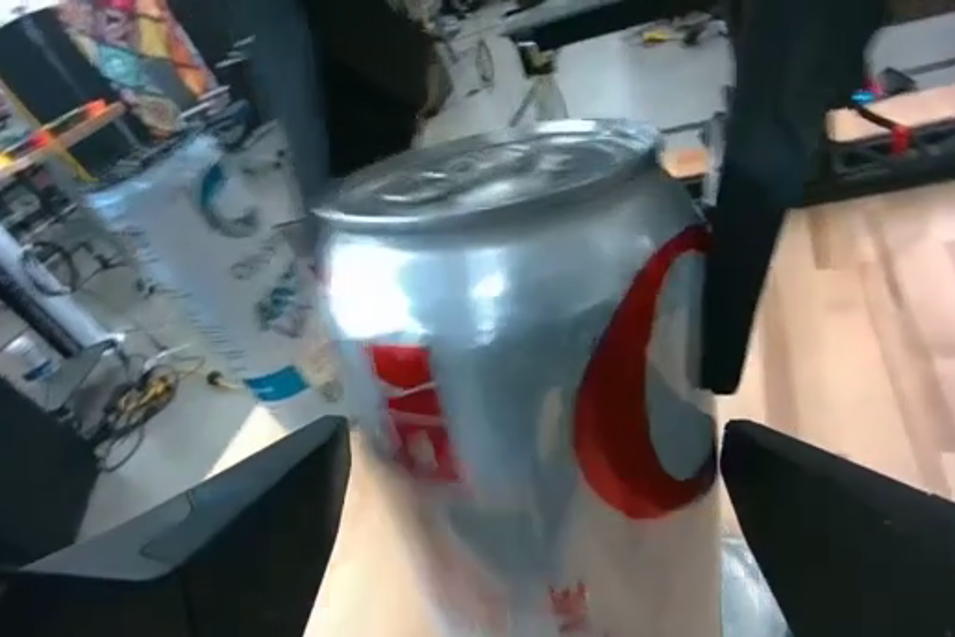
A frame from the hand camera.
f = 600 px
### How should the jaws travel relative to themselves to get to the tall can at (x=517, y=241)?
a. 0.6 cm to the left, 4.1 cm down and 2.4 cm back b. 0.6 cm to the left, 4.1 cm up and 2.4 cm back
b. 0.6 cm to the left, 4.1 cm up and 2.4 cm back

